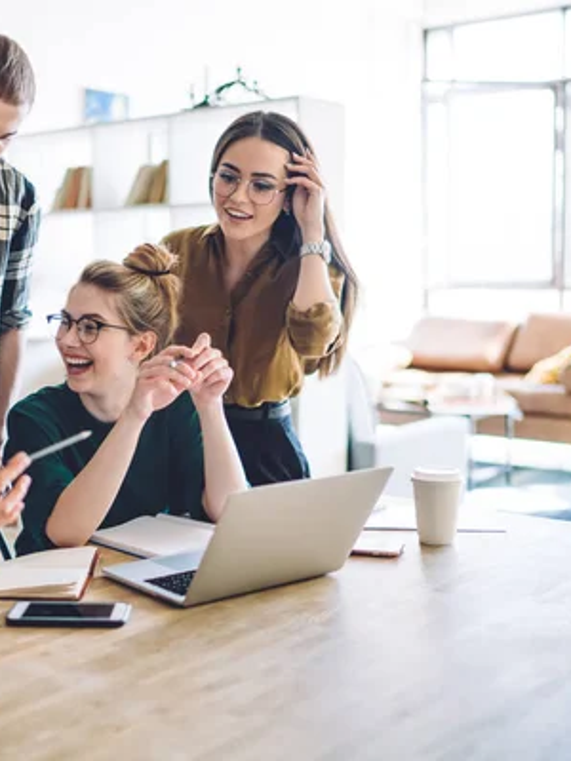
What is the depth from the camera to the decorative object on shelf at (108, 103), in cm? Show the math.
Opposite edges: (81, 106), (129, 106)
Real span across the view: about 24.8 cm
Span in the image = 129 - 81 = 48 px
Focal length: about 1060 px
Distance = focal length * real span / span in the image = 1060 * 24.8 / 48 = 547.7 cm
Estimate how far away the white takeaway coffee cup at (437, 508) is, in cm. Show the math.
Opposite edges: (437, 470), (437, 546)
Real span across the view: about 12.2 cm
Span in the image = 546 - 470 = 76 px
Distance = focal length * real span / span in the image = 1060 * 12.2 / 76 = 170.2 cm
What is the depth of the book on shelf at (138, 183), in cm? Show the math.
Opposite edges: (149, 164), (132, 206)
Real span across the view: about 20.9 cm
Span in the image = sqrt((149 - 132)^2 + (206 - 164)^2) = 45 px
Distance = focal length * real span / span in the image = 1060 * 20.9 / 45 = 492.3 cm
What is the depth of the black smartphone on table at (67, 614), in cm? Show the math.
Opposite edges: (6, 614), (129, 615)
Real span across the view: about 15.5 cm
Span in the image = sqrt((129 - 6)^2 + (615 - 614)^2) = 123 px
Distance = focal length * real span / span in the image = 1060 * 15.5 / 123 = 133.6 cm
